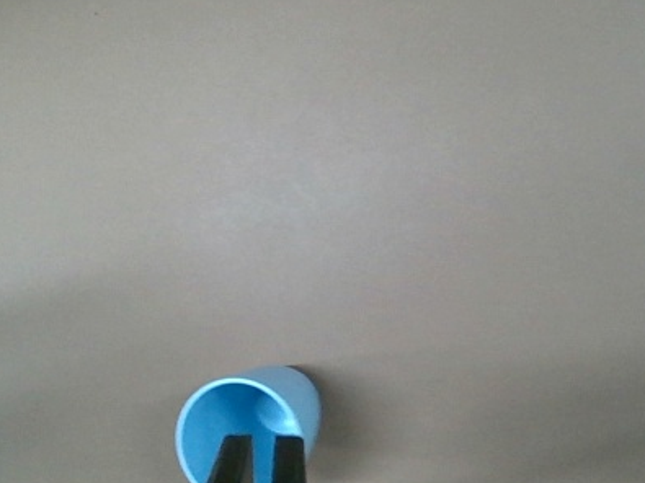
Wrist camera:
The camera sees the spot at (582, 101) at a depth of 430 millimetres.
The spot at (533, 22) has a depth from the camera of 436 millimetres.
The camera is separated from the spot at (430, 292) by 453 millimetres.
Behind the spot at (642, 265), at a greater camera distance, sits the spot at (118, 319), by 79 millimetres.
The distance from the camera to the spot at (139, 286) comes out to 499 millimetres.
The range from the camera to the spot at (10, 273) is 523 millimetres.
